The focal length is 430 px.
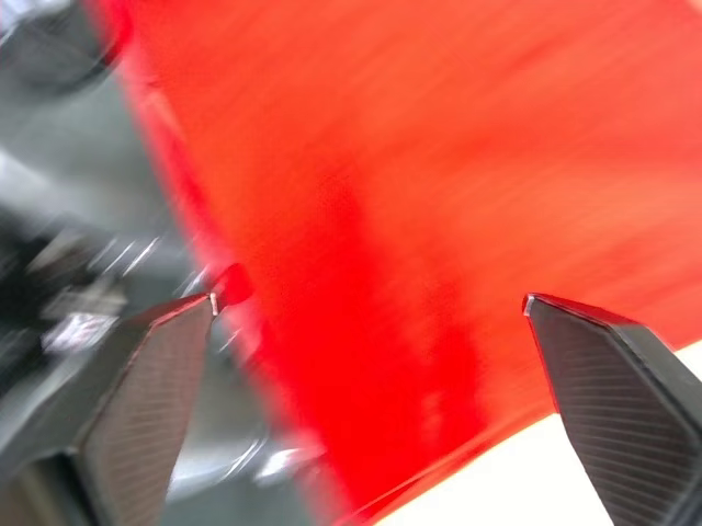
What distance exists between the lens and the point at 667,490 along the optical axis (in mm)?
60

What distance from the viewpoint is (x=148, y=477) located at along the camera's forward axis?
0.068 metres

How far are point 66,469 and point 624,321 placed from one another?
8.7 cm

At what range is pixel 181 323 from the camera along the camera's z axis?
0.085 m

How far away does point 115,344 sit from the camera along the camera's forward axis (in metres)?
0.070

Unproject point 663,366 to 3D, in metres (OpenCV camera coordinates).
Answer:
(0.048, 0.016, 0.064)

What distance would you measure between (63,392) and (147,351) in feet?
0.041

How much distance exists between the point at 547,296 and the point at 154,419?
84 millimetres

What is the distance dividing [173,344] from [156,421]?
0.046 feet

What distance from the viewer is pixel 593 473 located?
0.254ft

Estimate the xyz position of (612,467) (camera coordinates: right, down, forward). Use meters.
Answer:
(0.044, 0.035, 0.071)

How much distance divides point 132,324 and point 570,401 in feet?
0.278

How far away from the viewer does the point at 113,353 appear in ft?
0.221

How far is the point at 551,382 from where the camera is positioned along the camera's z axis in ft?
0.308

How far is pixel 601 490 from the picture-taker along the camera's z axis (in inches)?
2.96

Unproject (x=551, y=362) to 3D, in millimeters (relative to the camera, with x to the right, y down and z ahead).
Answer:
(44, 23, 94)

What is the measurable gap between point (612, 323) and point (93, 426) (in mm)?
81

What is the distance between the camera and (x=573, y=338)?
0.274 ft
